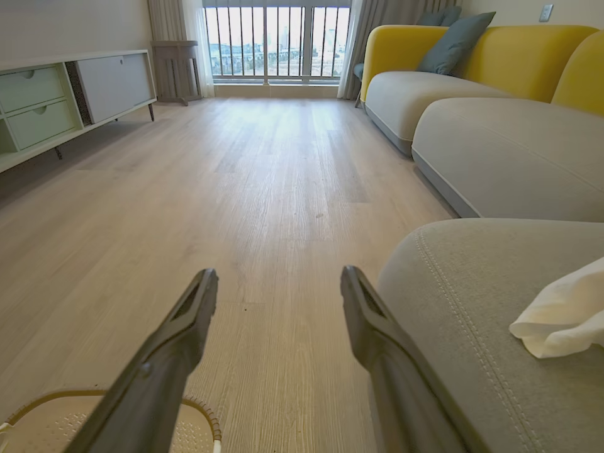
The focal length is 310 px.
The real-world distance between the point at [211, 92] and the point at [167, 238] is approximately 3.02 m.
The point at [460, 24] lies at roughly 2.29 m from the camera.
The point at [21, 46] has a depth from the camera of 1.55 m.
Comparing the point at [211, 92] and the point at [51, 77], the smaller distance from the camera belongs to the point at [51, 77].
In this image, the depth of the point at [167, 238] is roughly 1.05 m.
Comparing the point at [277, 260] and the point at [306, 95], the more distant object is the point at [306, 95].
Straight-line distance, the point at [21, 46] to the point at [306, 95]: 2.64 m.
